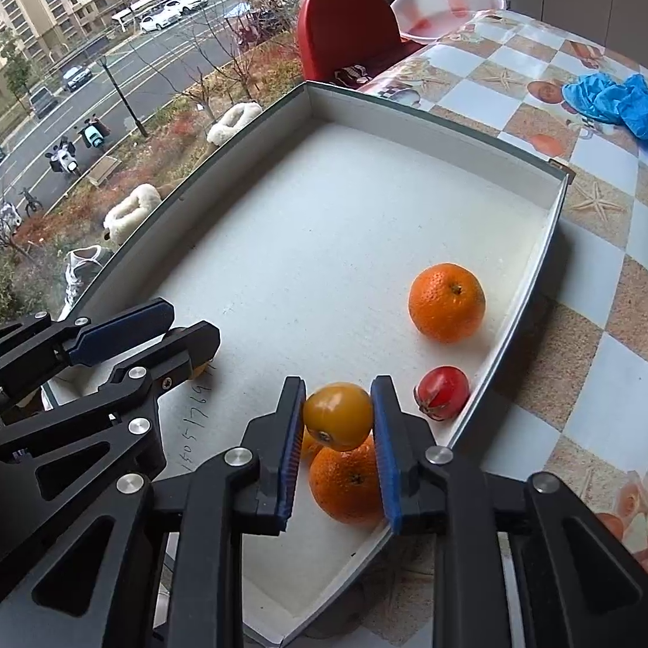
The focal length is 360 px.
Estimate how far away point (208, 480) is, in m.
0.067
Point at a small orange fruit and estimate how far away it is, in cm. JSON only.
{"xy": [447, 296], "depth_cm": 15.4}
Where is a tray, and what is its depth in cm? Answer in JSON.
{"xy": [297, 240], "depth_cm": 21.6}
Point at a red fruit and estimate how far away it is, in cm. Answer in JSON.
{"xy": [443, 390], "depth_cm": 14.4}
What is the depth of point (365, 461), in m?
0.126
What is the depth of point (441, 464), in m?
0.073
